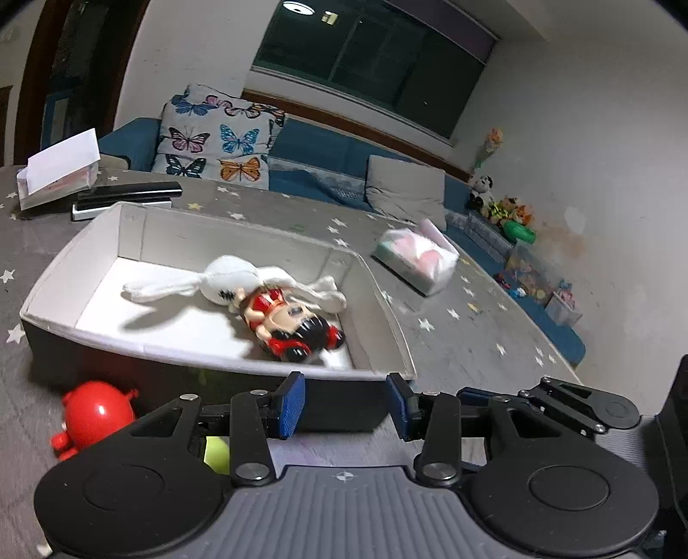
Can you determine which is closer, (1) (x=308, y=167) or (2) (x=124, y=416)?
(2) (x=124, y=416)

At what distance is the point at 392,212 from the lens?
1.995 meters

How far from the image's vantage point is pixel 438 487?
0.058m

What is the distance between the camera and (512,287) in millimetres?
1799

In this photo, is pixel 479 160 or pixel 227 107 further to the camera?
pixel 479 160

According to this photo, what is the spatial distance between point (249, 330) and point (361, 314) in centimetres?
11.5

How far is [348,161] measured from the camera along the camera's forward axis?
197.9 centimetres

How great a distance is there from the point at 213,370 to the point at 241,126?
1630 millimetres

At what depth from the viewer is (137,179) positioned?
0.473 meters

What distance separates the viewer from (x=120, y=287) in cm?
26.8

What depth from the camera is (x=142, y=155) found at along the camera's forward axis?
1.102 meters

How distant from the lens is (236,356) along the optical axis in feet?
0.877

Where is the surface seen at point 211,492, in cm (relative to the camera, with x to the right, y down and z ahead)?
(-2.7, 3.8, 5.2)

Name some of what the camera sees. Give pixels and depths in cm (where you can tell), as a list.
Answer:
- white plush rabbit [228, 280]: 28.7 cm
- white paper box [60, 172]
- red toy pig [96, 415]: 13.3 cm
- doll figurine [293, 327]: 25.1 cm
- pink-and-white tissue pack [415, 258]: 50.0 cm
- butterfly cushion [215, 142]: 136.3 cm

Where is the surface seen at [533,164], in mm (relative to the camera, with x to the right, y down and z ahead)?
(1489, -1100, 2060)

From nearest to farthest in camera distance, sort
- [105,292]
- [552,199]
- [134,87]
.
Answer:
[105,292] → [134,87] → [552,199]

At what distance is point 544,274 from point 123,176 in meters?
2.116

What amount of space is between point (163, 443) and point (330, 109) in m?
2.662
